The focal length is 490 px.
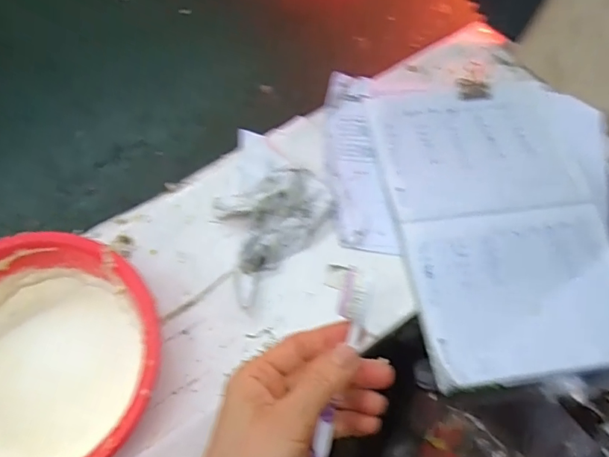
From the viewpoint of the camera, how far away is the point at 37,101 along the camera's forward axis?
57.0 centimetres

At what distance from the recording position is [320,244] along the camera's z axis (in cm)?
48.2

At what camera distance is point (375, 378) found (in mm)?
309

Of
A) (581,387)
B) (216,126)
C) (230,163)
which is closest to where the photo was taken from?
(581,387)

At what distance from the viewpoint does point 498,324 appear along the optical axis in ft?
1.500

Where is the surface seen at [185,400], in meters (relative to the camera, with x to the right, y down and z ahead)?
(-0.102, 0.147, 0.416)

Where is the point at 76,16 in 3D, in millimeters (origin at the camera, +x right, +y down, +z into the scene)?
(-312, -290, 657)

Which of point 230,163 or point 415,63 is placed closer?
point 230,163

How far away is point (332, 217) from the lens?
1.608 feet

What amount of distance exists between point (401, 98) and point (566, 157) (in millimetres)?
181

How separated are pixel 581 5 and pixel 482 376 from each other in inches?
14.94

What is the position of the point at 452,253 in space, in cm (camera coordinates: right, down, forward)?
(14.2, 2.4, 48.7)

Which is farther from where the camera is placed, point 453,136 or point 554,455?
point 453,136

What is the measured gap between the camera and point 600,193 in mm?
531

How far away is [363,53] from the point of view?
0.659m

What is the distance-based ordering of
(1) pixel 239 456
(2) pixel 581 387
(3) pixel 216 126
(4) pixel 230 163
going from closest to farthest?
(1) pixel 239 456 → (2) pixel 581 387 → (4) pixel 230 163 → (3) pixel 216 126

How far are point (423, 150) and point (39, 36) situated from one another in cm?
51.0

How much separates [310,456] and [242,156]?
309 mm

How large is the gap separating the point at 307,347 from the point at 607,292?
0.323 meters

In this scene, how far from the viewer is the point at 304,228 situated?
0.479m

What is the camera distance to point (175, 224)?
1.566 ft

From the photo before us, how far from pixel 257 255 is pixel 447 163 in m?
0.229

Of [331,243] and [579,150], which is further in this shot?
[579,150]
